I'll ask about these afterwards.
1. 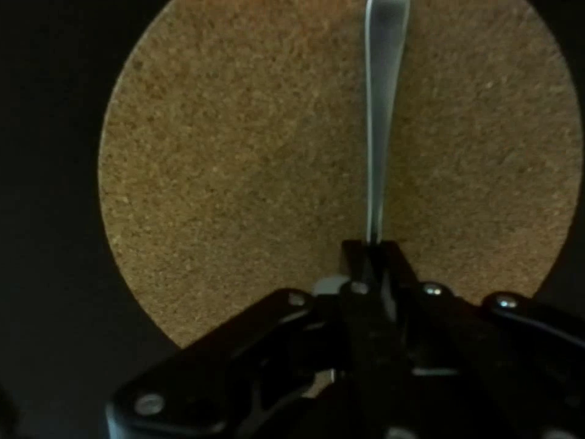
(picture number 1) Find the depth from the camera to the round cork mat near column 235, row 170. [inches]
6.3 inches

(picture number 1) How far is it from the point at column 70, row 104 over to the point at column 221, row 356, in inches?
4.4 inches

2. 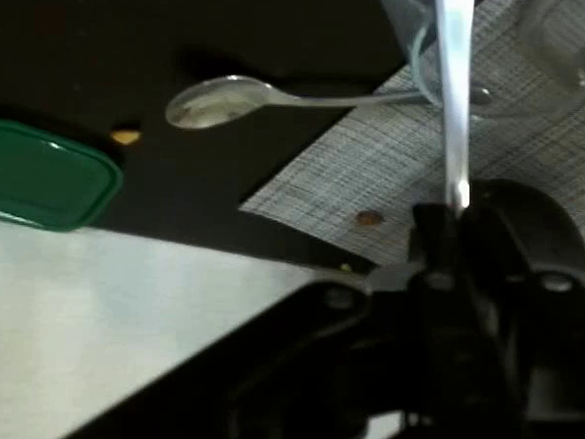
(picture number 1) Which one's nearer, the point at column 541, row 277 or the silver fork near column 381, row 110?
the silver fork near column 381, row 110

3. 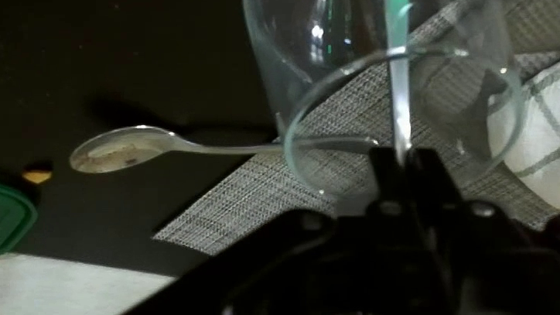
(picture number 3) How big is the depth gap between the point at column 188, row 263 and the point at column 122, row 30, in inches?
7.3 inches

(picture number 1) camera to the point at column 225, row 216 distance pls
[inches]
6.5 inches

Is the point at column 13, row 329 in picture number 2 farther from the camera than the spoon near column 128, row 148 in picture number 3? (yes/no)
yes

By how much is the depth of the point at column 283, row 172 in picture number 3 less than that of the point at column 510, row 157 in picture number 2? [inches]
3.1 inches

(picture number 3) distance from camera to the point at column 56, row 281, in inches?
16.8 inches

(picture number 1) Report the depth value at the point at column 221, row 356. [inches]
3.8 inches

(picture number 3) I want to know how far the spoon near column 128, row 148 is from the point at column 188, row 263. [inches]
6.3 inches

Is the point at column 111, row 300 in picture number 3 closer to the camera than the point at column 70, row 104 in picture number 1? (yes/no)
no

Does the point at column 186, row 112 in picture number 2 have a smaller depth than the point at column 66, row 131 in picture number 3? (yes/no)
no

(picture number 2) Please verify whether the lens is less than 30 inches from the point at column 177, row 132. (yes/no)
yes

